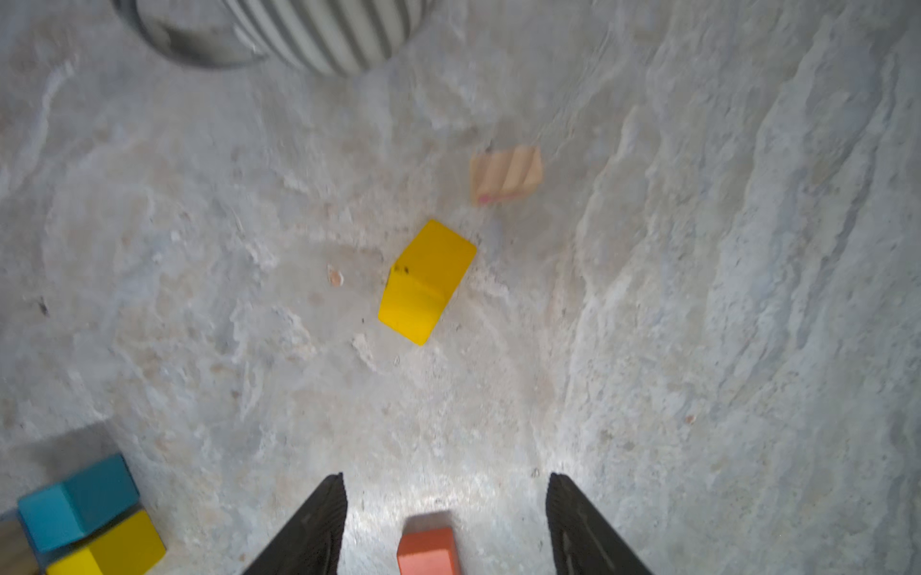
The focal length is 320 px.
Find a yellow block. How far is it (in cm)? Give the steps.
Position in the image: (427, 272)
Edges: (394, 329), (451, 230)
Apparent span = sqrt((451 - 394)**2 + (329 - 230)**2) = 114 px
Real span ~ 5.7 cm
Depth = focal length * real span / apparent span = 320 * 5.7 / 114 = 16.0 cm
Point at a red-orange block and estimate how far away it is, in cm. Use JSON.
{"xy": [427, 552], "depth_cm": 17.1}
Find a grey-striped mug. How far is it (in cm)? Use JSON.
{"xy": [331, 37], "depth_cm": 12.4}
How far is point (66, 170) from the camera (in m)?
0.183
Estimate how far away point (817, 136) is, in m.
0.156
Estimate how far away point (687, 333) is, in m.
0.167
